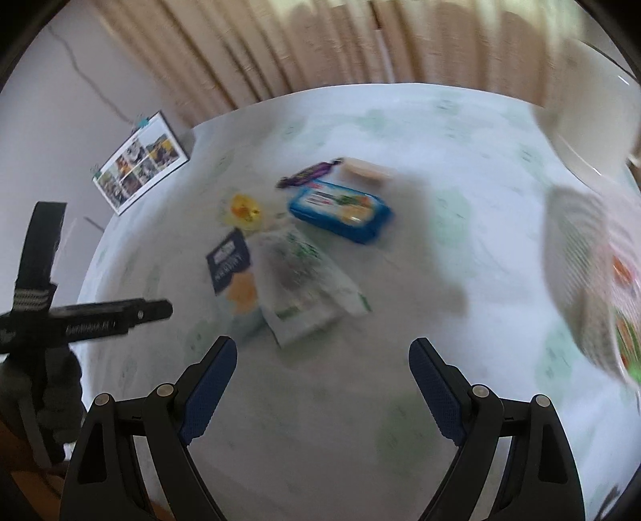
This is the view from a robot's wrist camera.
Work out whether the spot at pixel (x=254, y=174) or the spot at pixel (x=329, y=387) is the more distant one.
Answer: The spot at pixel (x=254, y=174)
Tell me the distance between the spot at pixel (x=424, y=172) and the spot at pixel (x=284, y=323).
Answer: 20.7 centimetres
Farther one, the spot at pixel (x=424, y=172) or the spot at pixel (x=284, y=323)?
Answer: The spot at pixel (x=424, y=172)
